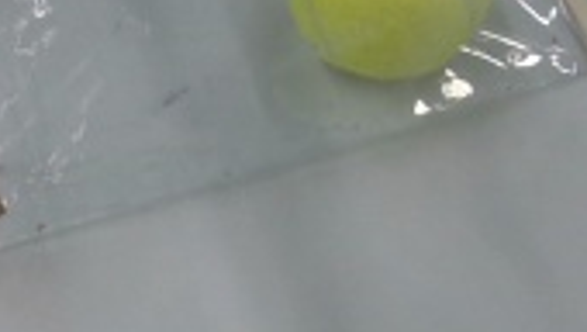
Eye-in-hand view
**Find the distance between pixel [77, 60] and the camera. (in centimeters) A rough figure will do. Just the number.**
27

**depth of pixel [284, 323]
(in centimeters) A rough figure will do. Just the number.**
24

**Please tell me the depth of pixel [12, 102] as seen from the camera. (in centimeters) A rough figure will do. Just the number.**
26

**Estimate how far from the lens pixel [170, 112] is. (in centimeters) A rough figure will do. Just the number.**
26

